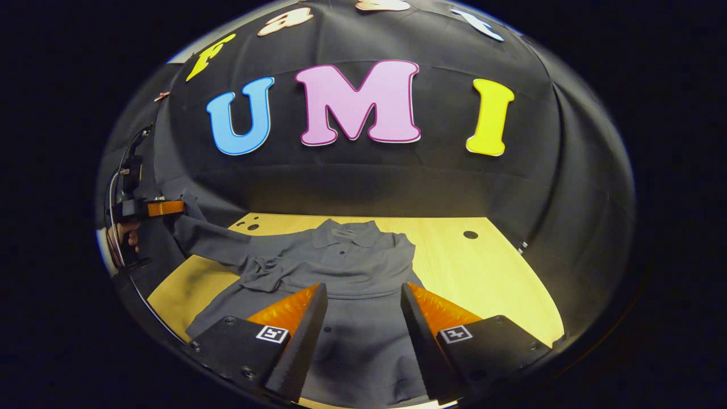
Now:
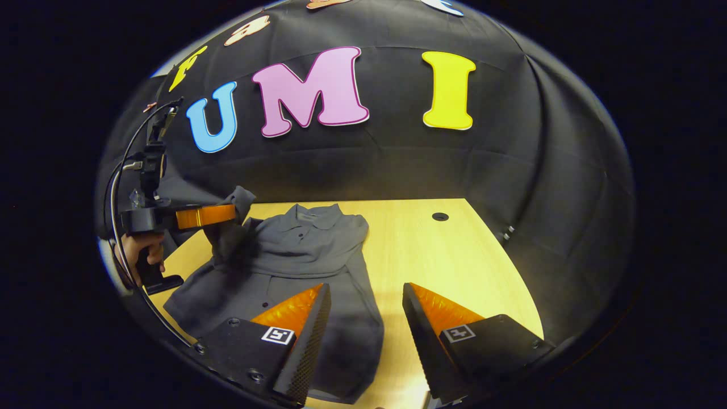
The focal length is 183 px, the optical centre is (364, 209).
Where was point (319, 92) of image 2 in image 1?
[373, 104]
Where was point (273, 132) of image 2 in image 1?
[315, 141]
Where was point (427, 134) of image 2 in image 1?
[466, 158]
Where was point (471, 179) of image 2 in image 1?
[495, 200]
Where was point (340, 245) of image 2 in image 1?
[393, 265]
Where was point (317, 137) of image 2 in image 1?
[362, 151]
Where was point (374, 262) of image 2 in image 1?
[427, 281]
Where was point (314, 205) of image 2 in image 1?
[348, 221]
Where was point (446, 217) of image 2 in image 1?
[476, 235]
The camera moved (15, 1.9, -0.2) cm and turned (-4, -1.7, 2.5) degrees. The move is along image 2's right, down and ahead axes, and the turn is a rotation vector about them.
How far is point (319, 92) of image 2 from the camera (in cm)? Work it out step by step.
Same point in image 1: (373, 104)
Lens distortion: too large to triangulate
Depth ≈ 41.4 cm
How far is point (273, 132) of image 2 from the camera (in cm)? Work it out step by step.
Same point in image 1: (315, 141)
Lens distortion: too large to triangulate
Depth ≈ 50.8 cm
